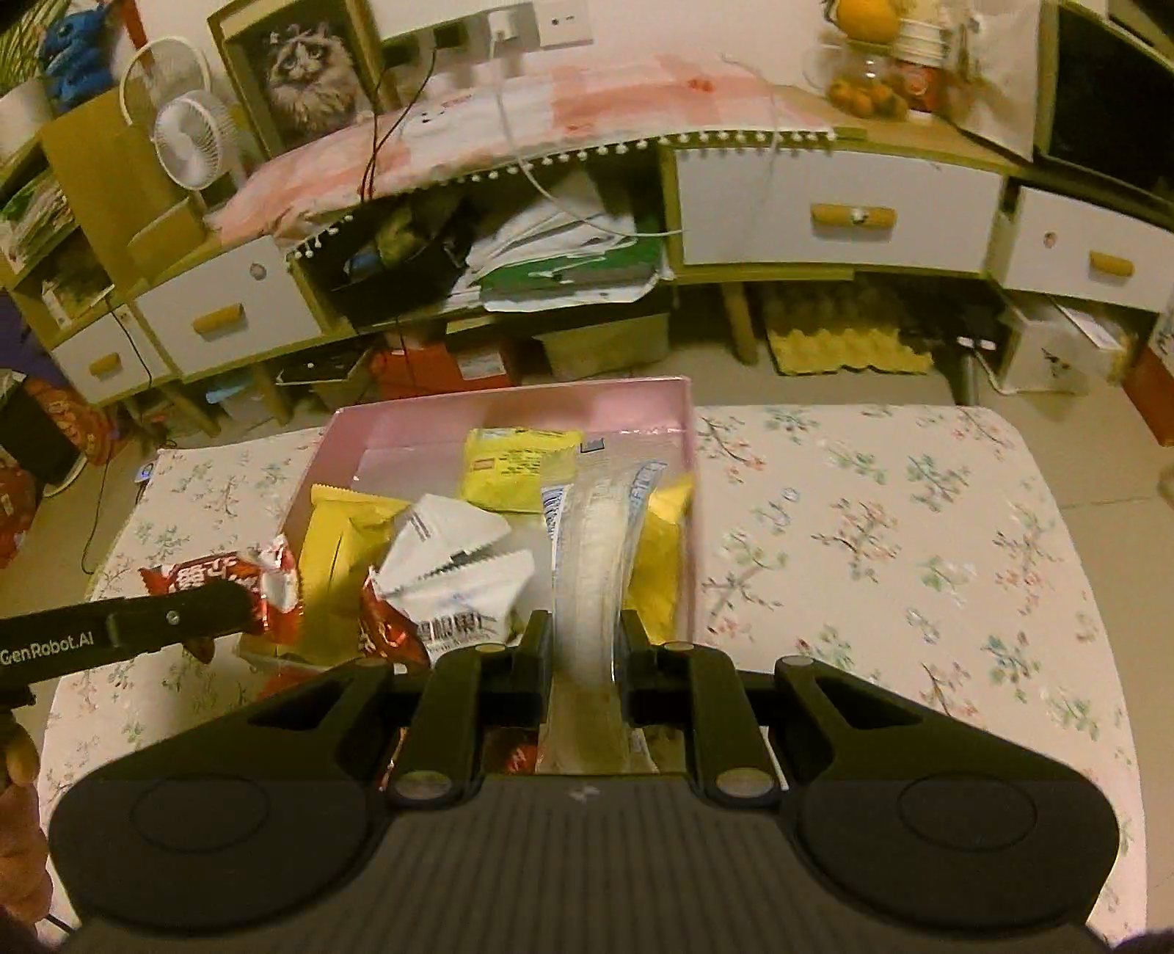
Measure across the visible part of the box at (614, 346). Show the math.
Physical size ≈ 19.7 cm
Opposite edges: (548, 358), (668, 337)
Apparent size = sqrt((668 - 548)^2 + (358 - 337)^2) = 122 px
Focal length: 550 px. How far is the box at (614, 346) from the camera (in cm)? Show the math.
Distance = focal length * physical size / apparent size = 550 * 19.7 / 122 = 88.8 cm
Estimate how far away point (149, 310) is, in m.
0.705
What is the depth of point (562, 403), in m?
0.356
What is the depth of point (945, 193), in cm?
52.5
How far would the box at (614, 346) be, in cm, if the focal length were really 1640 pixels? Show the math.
Distance = focal length * physical size / apparent size = 1640 * 19.7 / 122 = 264.8 cm
